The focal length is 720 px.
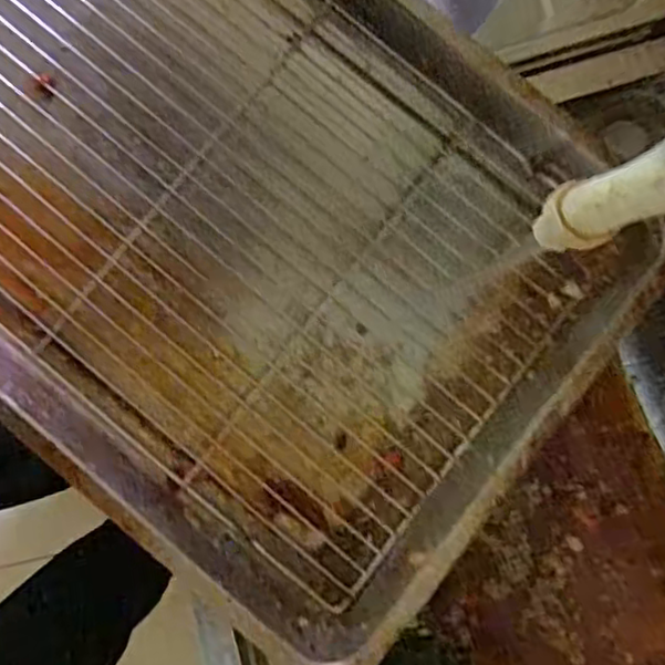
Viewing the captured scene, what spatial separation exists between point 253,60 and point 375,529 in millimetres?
344

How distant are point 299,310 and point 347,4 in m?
0.225

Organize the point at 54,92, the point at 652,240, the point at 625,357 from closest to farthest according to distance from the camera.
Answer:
the point at 54,92
the point at 652,240
the point at 625,357

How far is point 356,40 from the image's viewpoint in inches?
20.08

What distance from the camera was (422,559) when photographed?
52.1cm

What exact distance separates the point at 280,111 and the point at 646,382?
40.8 cm

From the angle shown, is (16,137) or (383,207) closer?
(16,137)

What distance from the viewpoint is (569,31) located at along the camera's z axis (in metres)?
0.537

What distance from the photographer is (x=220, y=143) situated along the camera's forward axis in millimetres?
505

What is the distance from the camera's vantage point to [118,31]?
0.485 metres

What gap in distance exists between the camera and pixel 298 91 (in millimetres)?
523

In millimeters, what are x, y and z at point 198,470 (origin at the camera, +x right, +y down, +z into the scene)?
(-97, 91, 525)

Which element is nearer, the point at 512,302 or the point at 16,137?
the point at 16,137

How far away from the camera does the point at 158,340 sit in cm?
51.1

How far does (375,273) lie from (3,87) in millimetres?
304

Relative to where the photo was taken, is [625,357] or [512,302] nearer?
[512,302]

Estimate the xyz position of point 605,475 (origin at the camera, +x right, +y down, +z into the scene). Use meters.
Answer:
(0.226, 0.111, 0.726)

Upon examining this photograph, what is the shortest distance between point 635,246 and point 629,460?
0.263 meters

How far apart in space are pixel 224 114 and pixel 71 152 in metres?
0.116

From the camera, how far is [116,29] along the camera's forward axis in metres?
0.484

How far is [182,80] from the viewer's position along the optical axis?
1.637 feet

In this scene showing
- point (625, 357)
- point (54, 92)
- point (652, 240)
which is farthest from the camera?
point (625, 357)

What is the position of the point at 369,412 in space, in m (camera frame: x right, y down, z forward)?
(0.020, 0.049, 0.544)
